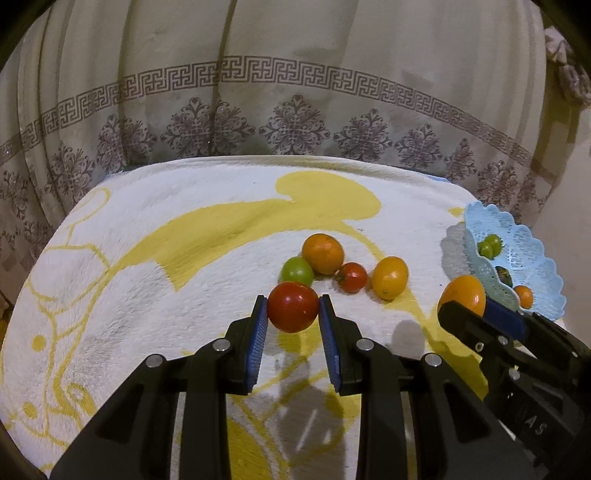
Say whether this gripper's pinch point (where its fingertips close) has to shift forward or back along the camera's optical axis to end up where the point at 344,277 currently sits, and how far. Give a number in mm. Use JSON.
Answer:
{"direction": "forward", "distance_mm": 62}

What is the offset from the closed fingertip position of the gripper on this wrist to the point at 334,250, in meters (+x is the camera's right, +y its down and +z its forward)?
(0.036, -0.029, 0.064)

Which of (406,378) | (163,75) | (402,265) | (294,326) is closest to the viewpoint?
(406,378)

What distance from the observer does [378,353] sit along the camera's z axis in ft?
0.23

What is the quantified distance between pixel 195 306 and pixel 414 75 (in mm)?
542

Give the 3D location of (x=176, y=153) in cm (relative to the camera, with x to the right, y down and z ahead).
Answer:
(-23.6, -18.3, 39.1)

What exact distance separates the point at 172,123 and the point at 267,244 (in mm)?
327

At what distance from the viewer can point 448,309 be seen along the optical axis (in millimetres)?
112

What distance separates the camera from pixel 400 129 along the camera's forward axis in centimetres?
42.1

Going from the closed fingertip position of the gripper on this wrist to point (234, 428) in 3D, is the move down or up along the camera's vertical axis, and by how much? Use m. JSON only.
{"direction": "down", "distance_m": 0.083}

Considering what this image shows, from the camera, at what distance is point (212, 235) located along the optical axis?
22.1 cm

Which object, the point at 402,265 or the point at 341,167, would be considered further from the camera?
the point at 341,167

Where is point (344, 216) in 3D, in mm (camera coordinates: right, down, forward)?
(64, -33, 278)

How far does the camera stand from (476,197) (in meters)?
0.47

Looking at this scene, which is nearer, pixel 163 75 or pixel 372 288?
pixel 372 288

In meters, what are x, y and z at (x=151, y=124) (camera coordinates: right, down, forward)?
(-0.271, -0.229, 0.329)

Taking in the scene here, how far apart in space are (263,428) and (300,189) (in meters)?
0.29

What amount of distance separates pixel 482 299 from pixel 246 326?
0.14m

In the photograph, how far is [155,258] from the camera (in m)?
0.19

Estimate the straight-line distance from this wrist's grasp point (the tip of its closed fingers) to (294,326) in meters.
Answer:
0.02

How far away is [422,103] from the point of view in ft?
1.22

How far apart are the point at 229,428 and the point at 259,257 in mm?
152

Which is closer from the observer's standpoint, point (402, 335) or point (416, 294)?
point (402, 335)

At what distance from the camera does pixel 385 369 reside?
0.06 m

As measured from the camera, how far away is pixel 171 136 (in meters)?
0.36

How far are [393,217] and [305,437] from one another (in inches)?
11.01

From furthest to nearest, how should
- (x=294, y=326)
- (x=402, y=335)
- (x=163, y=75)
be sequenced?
(x=163, y=75) > (x=402, y=335) > (x=294, y=326)
